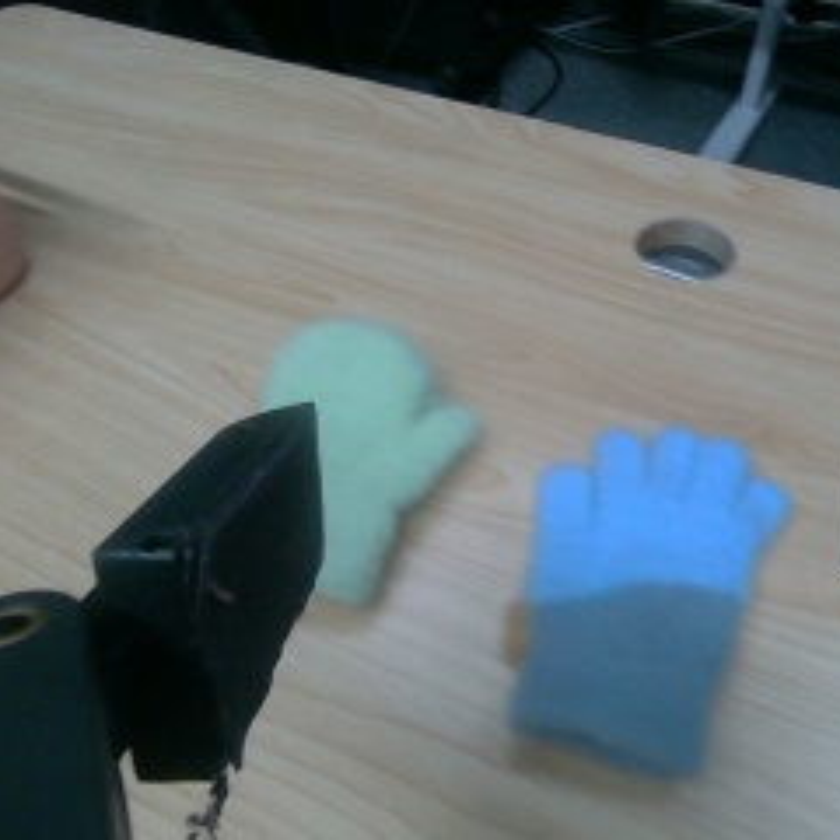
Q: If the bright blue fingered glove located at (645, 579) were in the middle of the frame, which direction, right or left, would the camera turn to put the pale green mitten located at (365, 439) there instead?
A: Left.
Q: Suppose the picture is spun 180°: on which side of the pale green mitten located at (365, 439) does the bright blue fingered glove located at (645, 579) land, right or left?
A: Left.
